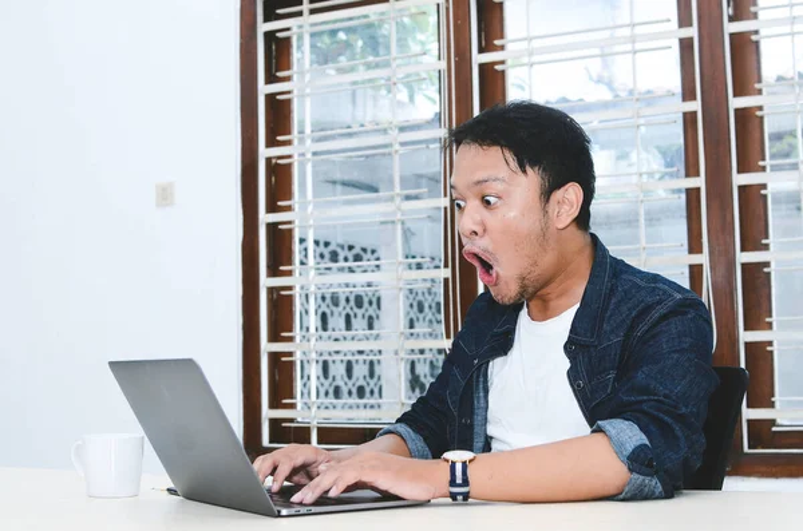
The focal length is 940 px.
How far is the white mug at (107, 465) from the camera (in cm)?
131.2
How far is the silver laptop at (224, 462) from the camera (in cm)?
115.8
